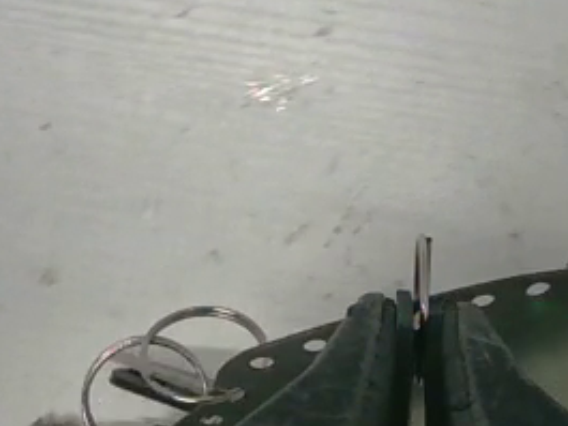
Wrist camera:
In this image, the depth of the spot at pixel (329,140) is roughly 24 cm.
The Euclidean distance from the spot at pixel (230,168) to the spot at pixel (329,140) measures 3 cm.
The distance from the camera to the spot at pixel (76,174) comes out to 25 cm.
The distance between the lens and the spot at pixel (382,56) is 24 cm.
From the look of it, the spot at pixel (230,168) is 25 cm from the camera.
